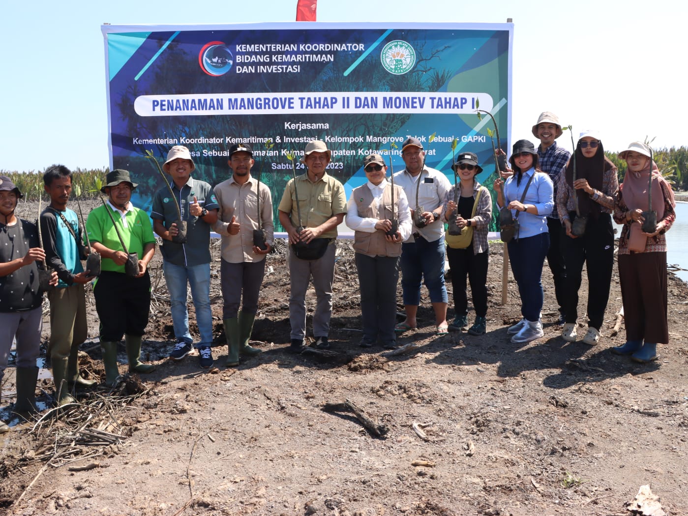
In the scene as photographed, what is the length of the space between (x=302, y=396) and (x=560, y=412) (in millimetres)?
1792

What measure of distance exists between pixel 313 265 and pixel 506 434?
2.25m

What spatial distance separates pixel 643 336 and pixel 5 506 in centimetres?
477

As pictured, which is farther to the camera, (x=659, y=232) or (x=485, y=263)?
(x=485, y=263)

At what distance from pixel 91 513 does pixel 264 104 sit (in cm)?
477

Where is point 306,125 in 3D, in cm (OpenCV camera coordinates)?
(-42, -146, 688)

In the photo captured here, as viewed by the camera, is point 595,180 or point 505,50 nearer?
point 595,180

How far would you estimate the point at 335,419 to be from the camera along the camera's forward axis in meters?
4.16

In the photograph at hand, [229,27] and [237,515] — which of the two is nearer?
[237,515]

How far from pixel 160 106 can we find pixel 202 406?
3.76 metres

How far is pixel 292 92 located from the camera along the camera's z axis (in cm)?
686

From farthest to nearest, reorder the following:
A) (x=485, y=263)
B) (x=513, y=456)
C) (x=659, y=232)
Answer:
(x=485, y=263)
(x=659, y=232)
(x=513, y=456)

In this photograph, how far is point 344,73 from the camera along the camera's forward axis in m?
6.83

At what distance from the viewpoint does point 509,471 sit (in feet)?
11.4

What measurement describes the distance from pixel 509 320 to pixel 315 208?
2.49 m

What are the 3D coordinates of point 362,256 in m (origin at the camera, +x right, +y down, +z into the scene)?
(0.17, -0.02, 5.55)

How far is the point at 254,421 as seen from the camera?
4.15 metres

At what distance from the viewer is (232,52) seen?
6804mm

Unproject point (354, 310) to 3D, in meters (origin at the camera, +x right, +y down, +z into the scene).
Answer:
(0.13, 0.61, 7.26)

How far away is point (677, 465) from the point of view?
11.6 ft

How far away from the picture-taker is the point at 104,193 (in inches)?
200

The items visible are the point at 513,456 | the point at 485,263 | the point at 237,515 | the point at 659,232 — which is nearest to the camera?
the point at 237,515

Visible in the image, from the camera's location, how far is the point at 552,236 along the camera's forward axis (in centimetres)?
603
